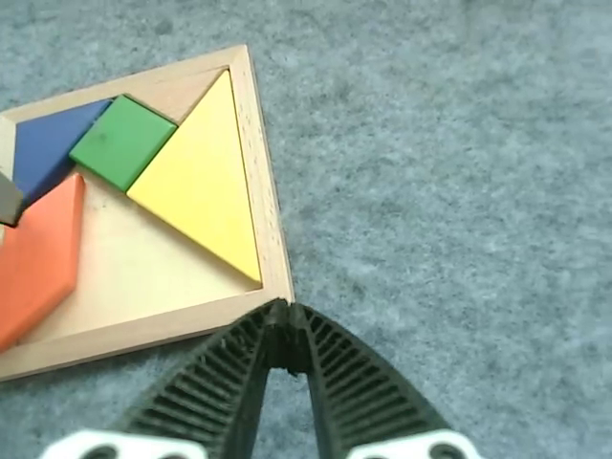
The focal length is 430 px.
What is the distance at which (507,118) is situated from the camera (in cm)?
16.8

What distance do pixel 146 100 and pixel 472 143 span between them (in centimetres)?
13.6

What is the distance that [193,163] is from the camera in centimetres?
17.1

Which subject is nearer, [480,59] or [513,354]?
[513,354]

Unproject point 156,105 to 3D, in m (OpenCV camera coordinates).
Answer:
(-0.068, -0.053, 0.184)

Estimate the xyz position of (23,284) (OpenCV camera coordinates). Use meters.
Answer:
(-0.112, 0.021, 0.165)

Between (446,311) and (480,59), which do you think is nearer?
(446,311)

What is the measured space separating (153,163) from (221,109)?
1.38 inches

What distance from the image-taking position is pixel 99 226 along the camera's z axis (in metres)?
0.177

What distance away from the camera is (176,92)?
0.185 metres

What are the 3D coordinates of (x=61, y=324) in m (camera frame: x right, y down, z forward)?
(-0.097, 0.036, 0.164)

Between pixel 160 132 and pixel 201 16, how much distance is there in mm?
72

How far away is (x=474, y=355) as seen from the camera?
0.466 feet

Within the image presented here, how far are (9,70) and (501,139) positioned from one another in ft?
0.780

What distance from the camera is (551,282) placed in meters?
0.146

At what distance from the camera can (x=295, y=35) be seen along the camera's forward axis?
0.198 m

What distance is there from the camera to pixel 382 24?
19.3cm

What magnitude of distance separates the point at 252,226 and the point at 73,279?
0.243 ft

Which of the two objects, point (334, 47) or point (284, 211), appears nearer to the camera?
point (284, 211)

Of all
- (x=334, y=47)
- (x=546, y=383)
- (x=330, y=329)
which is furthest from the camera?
(x=334, y=47)

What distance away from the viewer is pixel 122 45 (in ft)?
0.697

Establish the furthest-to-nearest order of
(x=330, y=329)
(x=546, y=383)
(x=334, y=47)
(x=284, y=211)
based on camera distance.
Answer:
(x=334, y=47) → (x=284, y=211) → (x=546, y=383) → (x=330, y=329)

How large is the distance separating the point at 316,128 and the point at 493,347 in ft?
0.349
